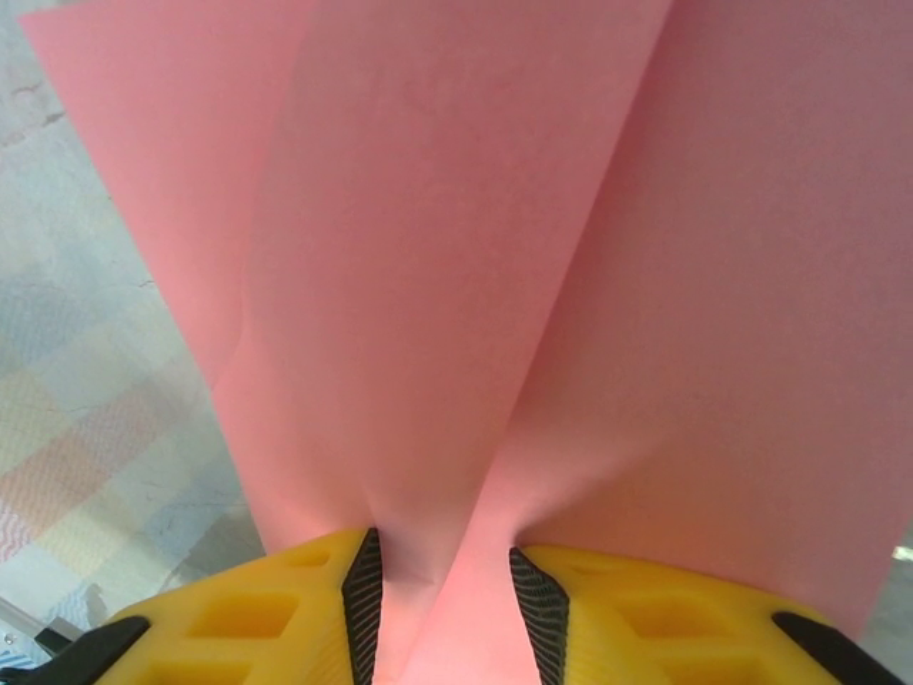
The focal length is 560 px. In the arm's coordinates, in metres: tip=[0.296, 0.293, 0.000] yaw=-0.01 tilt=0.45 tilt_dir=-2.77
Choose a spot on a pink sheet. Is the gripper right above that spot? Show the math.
Pink sheet: pixel (471, 338)
Where the gripper would land: (458, 555)
Offset right in the image ≈ 0.002 m
Offset up in the image ≈ 0.044 m
Image right, in the arm's axes = (cos(yaw), sin(yaw)) = (cos(-0.01), sin(-0.01)) = (1.000, -0.010)
Image up, in the arm's axes = (-sin(yaw), cos(yaw)) = (0.010, 1.000)
Move = offset right · image right + offset up · image up = 0.002 · (1.000, -0.010) + 0.044 · (0.010, 1.000) = (0.002, 0.044) m
Target = tip + move = (0.296, 0.293) + (0.002, 0.044) = (0.298, 0.337) m
Length of the move = √(0.002² + 0.044²) = 0.044 m
Lined up (within 0.02 m)? 0.044 ≥ 0.02, so no
